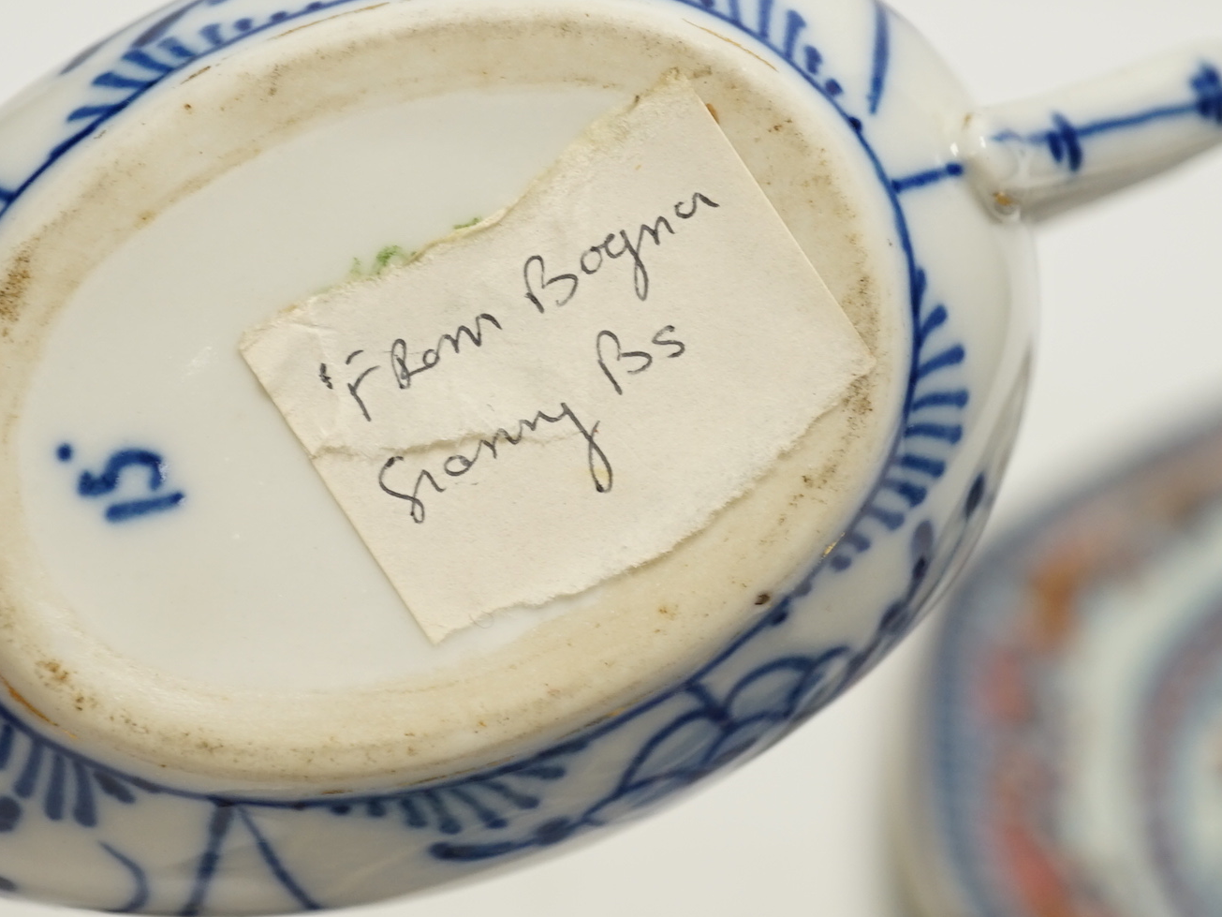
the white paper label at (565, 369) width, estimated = 43mm.
